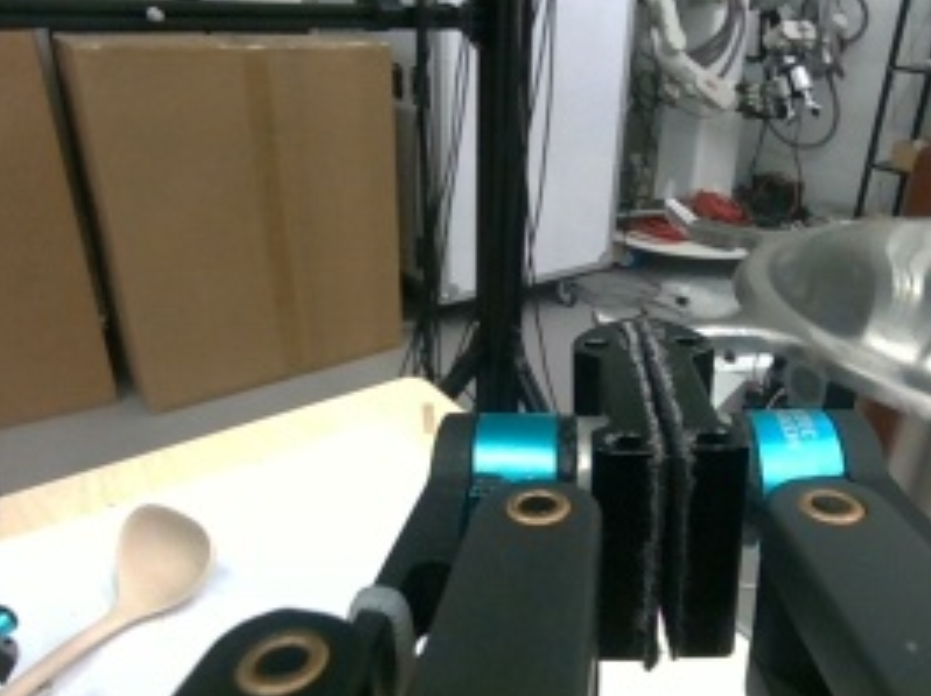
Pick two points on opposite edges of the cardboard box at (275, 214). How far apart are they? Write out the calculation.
True span ≈ 74.2 cm
Edges: (100, 223), (393, 209)
Span in the image = √((393 - 100)² + (223 - 209)²) = 293 px
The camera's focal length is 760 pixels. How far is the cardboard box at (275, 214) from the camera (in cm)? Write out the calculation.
Distance = focal length · true span / span in the image = 760 · 74.2 / 293 = 192.5 cm
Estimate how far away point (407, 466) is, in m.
0.726
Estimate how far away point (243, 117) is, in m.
1.842
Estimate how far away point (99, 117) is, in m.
1.650
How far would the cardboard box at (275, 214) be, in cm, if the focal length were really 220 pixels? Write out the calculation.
Distance = focal length · true span / span in the image = 220 · 74.2 / 293 = 55.7 cm
